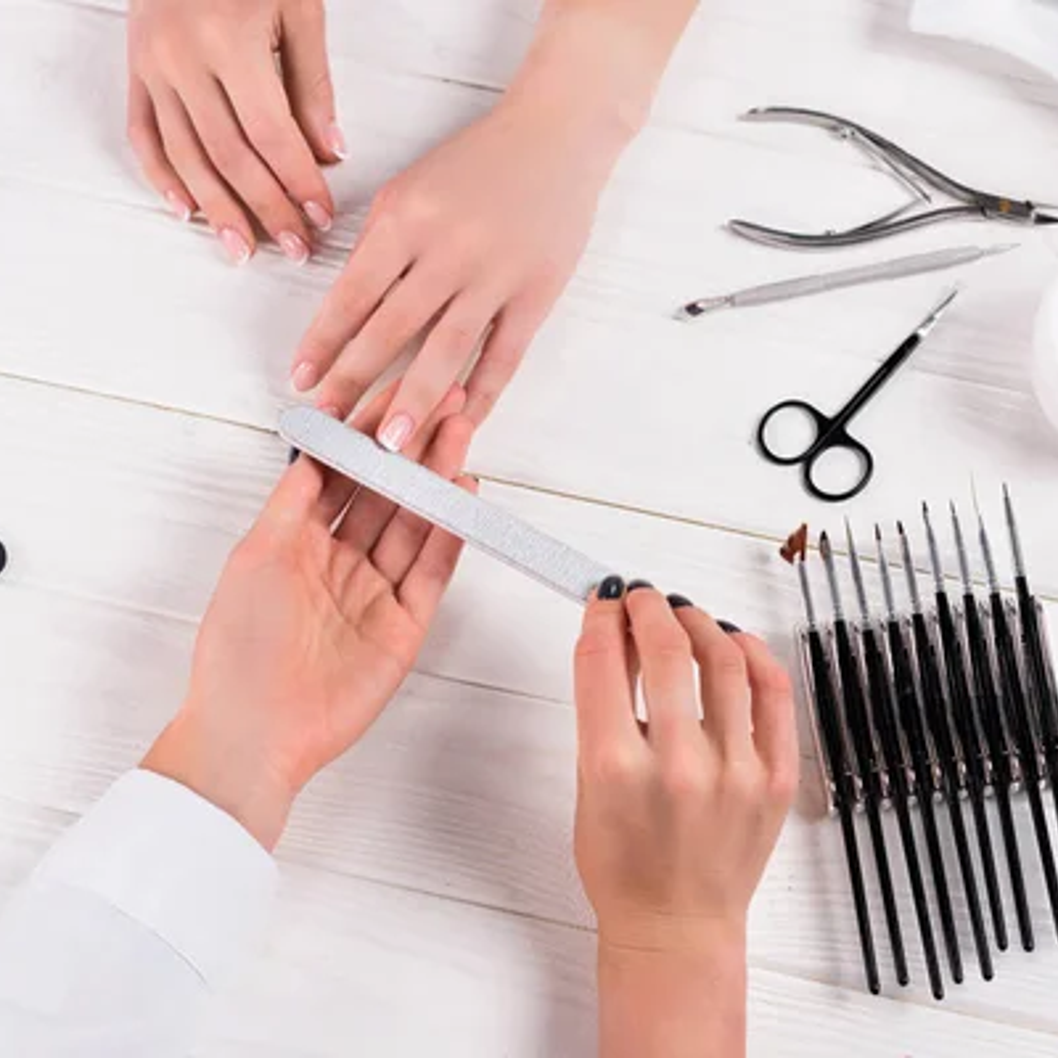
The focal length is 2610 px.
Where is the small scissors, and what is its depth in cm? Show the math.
Location: (839, 421)
Edge pixels: (800, 464), (958, 289)
Apparent size = sqrt((958 - 800)^2 + (464 - 289)^2) = 236 px
Actual size ≈ 9.7 cm
Depth = focal length * actual size / apparent size = 2610 * 9.7 / 236 = 107.3 cm
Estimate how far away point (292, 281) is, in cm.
110.7
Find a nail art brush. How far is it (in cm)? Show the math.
Location: (895, 763)
Edge pixels: (847, 519), (937, 995)
Apparent size = sqrt((937 - 847)^2 + (995 - 519)^2) = 484 px
Actual size ≈ 18.9 cm
Depth = focal length * actual size / apparent size = 2610 * 18.9 / 484 = 101.9 cm
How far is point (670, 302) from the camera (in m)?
1.099
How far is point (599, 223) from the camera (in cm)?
111.2
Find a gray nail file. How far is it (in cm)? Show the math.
Location: (443, 503)
Edge pixels: (284, 416), (596, 588)
Apparent size = sqrt((596 - 284)^2 + (588 - 416)^2) = 356 px
Actual size ≈ 13.8 cm
Depth = focal length * actual size / apparent size = 2610 * 13.8 / 356 = 101.2 cm
